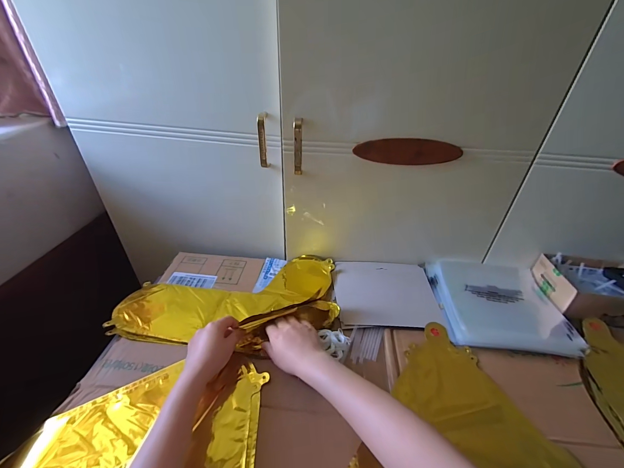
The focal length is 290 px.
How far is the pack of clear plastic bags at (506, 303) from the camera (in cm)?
58.1
